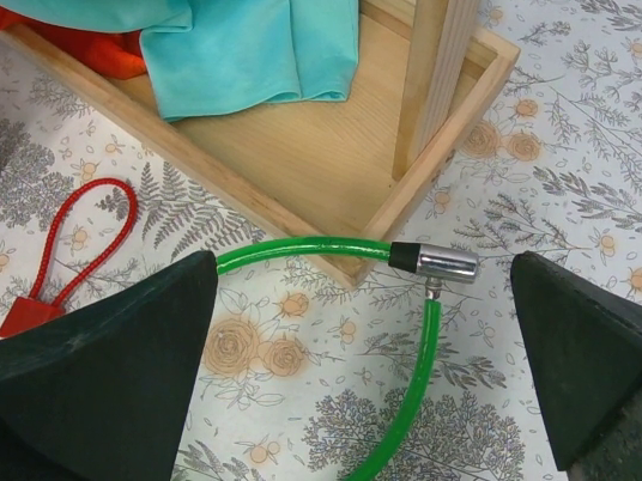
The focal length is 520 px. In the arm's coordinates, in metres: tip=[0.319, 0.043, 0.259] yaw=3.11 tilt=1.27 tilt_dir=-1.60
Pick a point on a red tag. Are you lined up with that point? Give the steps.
Red tag: pixel (31, 312)
Where the gripper would land if lowered vertically: (362, 354)
Offset right in the picture ≈ -0.240 m
Offset up in the picture ≈ 0.025 m
Picture right, in the arm's axes = (cos(yaw), sin(yaw)) = (cos(3.11), sin(3.11)) = (-1.000, 0.032)
Picture up, in the arm's axes = (-sin(yaw), cos(yaw)) = (-0.032, -1.000)
Move = offset right · picture right + offset up · picture up = -0.240 · (-1.000, 0.032) + 0.025 · (-0.032, -1.000) = (0.239, -0.033) m
New position = tip + move = (0.319, 0.043) + (0.239, -0.033) = (0.558, 0.010) m
Distance to move = √(0.239² + (-0.033)²) = 0.241 m
Lined up (within 0.02 m)? 0.241 ≥ 0.02, so no
